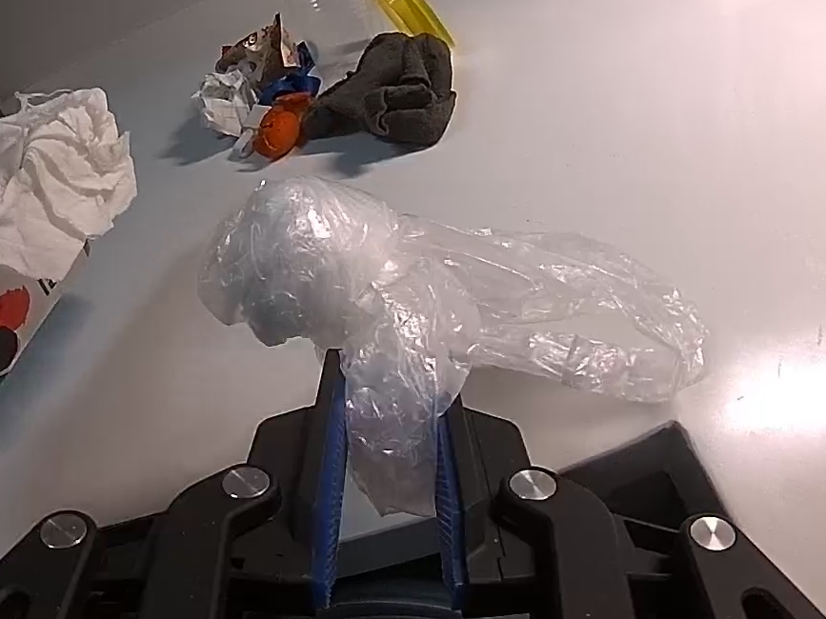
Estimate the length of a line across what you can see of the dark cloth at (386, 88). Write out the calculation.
Real size ~ 7.2 cm
Opposite edges: (333, 85), (456, 94)
Size in pixels = sqrt((456 - 333)**2 + (94 - 85)**2) = 123 px
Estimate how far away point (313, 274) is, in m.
0.122
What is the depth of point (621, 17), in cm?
37.6
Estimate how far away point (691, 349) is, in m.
0.155
